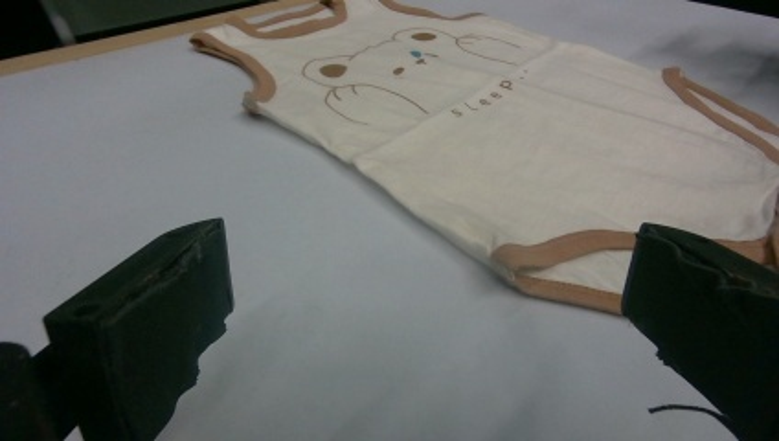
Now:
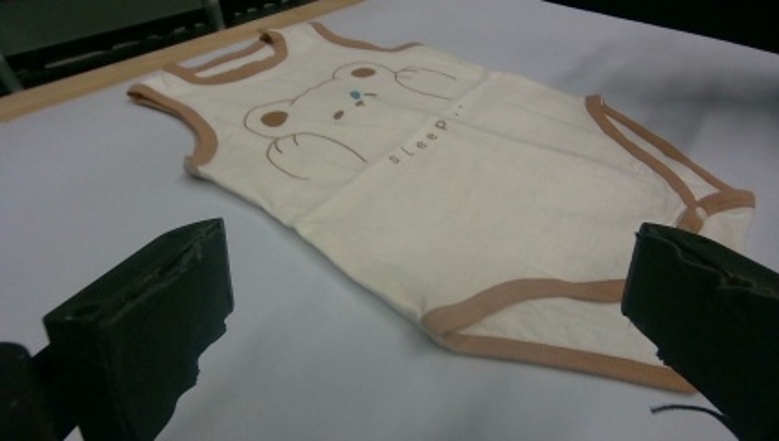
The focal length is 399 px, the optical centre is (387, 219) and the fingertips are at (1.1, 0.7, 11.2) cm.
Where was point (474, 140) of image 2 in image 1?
[542, 101]
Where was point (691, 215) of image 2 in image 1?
out of view
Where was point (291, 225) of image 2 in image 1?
[349, 161]
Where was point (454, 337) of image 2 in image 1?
[525, 279]
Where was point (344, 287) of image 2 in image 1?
[405, 222]
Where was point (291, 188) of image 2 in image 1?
[350, 130]
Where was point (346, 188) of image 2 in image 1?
[407, 134]
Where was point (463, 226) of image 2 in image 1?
[533, 177]
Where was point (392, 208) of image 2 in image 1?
[455, 155]
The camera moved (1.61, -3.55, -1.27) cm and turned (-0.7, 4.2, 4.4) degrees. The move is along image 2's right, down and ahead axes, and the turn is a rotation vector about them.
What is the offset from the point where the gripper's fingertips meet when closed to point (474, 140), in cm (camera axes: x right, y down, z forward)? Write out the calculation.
Same point in image 1: (542, 101)
Lens distortion: small
Without the rotation = (542, 101) rotated by (0.7, -4.2, -4.4) degrees = (500, 88)
Disparity in y = 88 - 140 = -52 px
Pixels from centre = 88 - 219 = -131 px
Depth = (focal length * move down - pixels from centre * move ahead) / disparity = (399 * (-3.55) - (-131) * (-1.27)) / (-52) = (-1416.45 - 166.37) / (-52) = -1582.82 / (-52) = 30.4 cm
Right of the camera = (x - centre x) * depth / focal length = (474 - 387) * 30.4 / 399 = 6.6 cm
Down from the camera = (y - centre y) * depth / focal length = (140 - 219) * 30.4 / 399 = -6.0 cm
Offset = (right, down, depth) - fingertips = (6.6, -6.0, 30.4) - (1.1, 0.7, 11.2) = (5.5, -6.7, 19.2) cm
Between the fingers? no
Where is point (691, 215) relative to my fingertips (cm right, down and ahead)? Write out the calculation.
Same point in image 1: out of view, so can't triangulate
Depth: about 24.0 cm
Right of the camera: about 18.5 cm
Down from the camera: about -0.2 cm
Offset = (right, down, depth) - fingertips = (18.5, -0.2, 24.0) - (1.1, 0.7, 11.2) = (17.4, -0.9, 12.8) cm
Between the fingers? no
